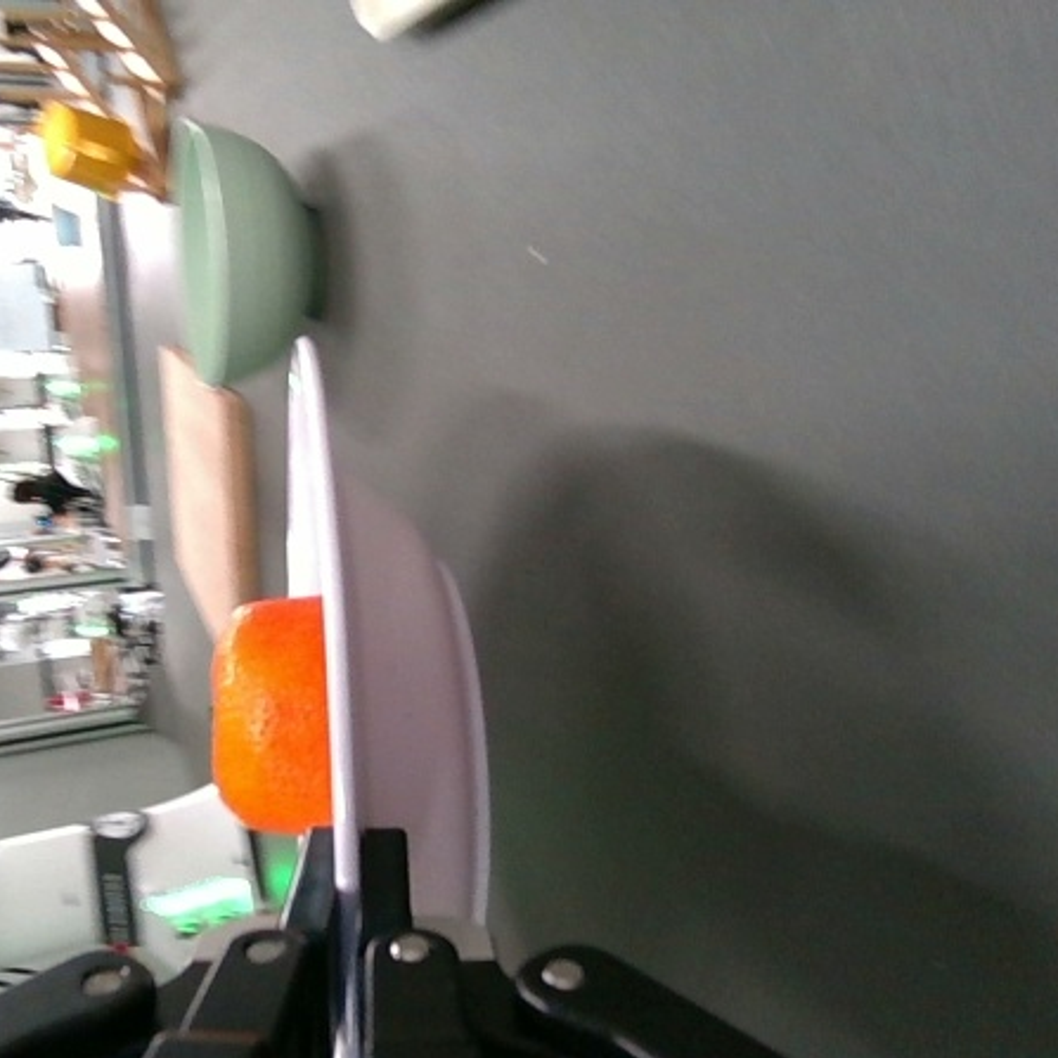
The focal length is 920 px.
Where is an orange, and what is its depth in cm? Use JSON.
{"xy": [271, 715], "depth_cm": 20.7}
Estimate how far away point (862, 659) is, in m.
0.172
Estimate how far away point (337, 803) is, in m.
0.145
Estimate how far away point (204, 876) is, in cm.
82.9
